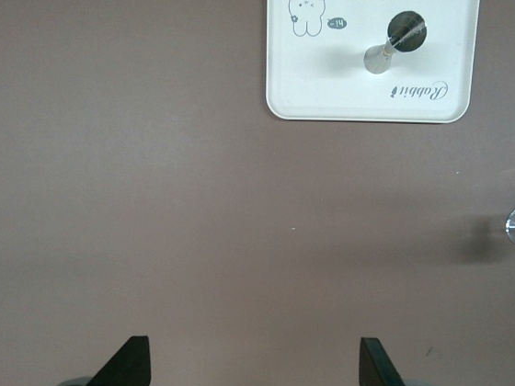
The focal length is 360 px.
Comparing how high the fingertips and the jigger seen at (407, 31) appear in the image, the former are lower.
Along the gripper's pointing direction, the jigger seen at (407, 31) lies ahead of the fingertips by 10.9 in.
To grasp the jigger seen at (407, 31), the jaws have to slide right.
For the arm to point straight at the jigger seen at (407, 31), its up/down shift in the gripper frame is 10.5 in up.
